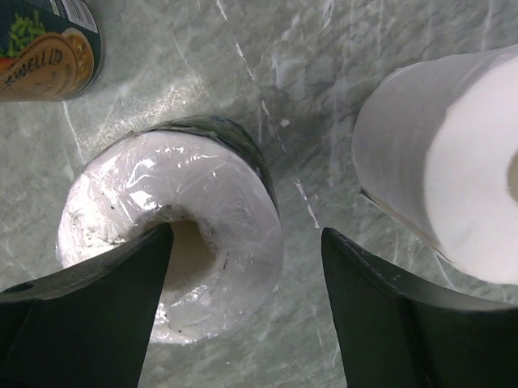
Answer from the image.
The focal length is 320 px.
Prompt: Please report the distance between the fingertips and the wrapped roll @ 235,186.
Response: around 3.1 cm

